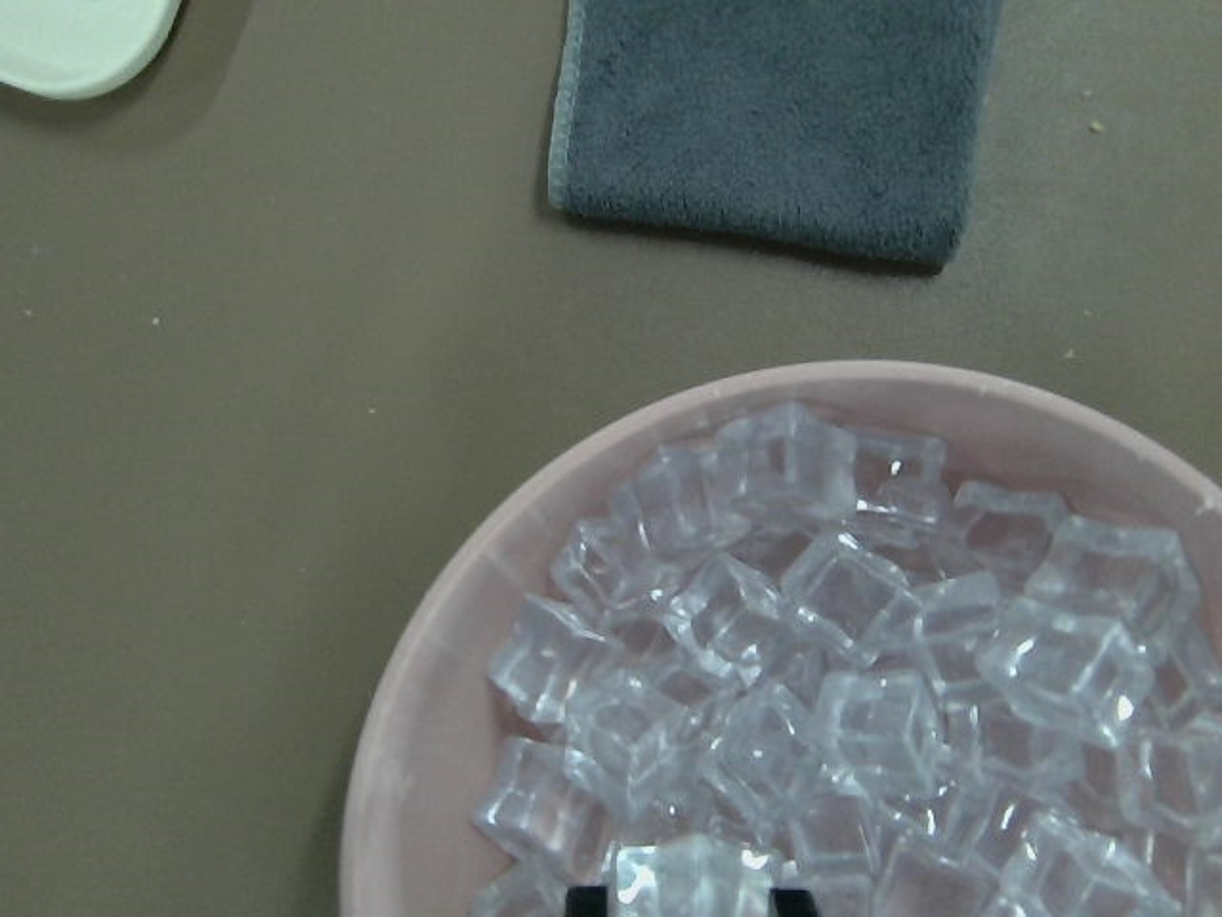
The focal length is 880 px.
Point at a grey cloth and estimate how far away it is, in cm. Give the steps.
Location: (804, 123)
Endpoints: (560, 81), (975, 134)
Span in the image = sqrt((975 - 560)**2 + (134 - 81)**2) = 418 px
Physical span ~ 12.1 cm
Depth = focal length * physical span / span in the image = 880 * 12.1 / 418 = 25.5 cm
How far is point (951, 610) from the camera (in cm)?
20.7
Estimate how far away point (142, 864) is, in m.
0.273
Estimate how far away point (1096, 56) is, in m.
0.265
